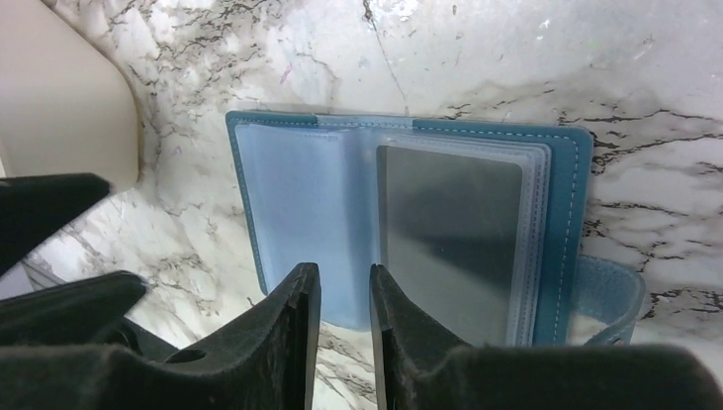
What's the spatial distance between point 191,115 and point 659,72 in inches? Answer in JSON.
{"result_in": 8.5}
Please determine how far apart point 664,35 and point 28,275 are. (Unit: inches) Answer in JSON.
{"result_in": 35.1}
the camera and point 659,72 more than 2.4 inches apart? Answer in JSON.
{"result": true}
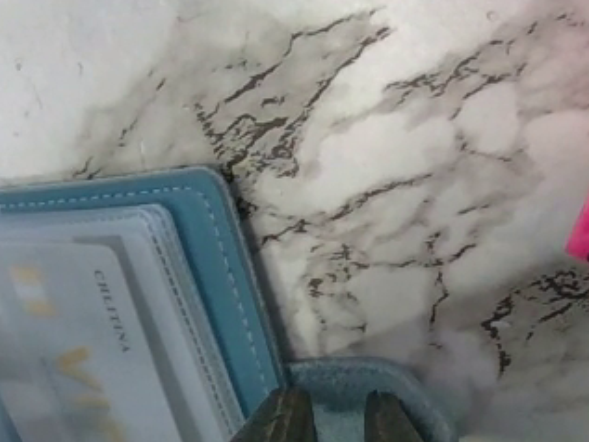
What's the spatial distance between point 164,407 and point 430,210 in inches? Answer in JSON.
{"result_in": 2.9}
Please determine how far apart point 181,387 and point 342,19 are. (Unit: inches) Answer in JSON.
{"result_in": 3.2}
the camera and point 342,19 more than 6 inches apart? Answer in JSON.
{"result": false}
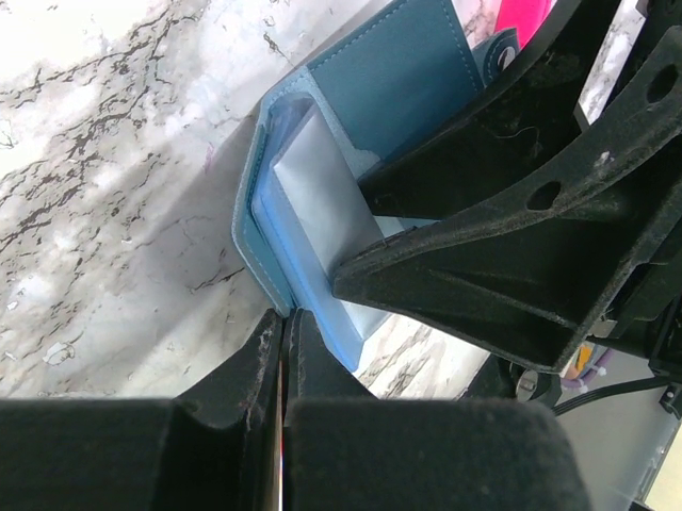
What's the spatial distance between point 626,36 and point 326,115 in inches? Answer in JSON.
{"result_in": 12.3}
Please determine how far apart point 584,70 and point 261,67 are. (Unit: inches) Answer in JSON.
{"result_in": 4.4}
the camera and point 626,36 more than 8 inches apart? Answer in JSON.
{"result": true}
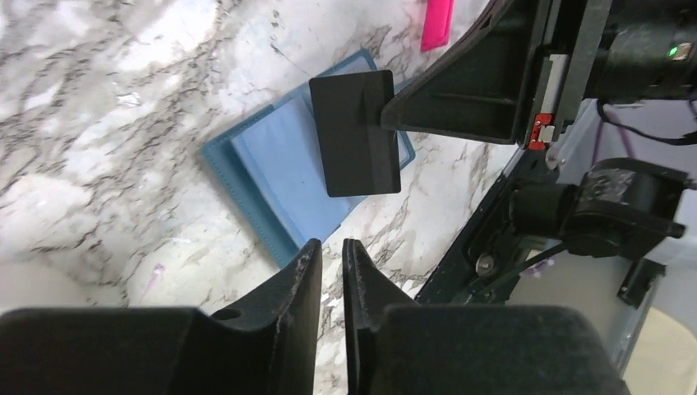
What's the spatial distance between point 80,45 and point 93,291 in inches? Answer in JSON.
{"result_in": 5.2}
Please determine how far apart point 180,268 and point 528,194 are. (Unit: inches) Answer in JSON.
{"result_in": 13.8}
the camera and point 180,268 more than 18 inches apart? Answer in JSON.
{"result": false}
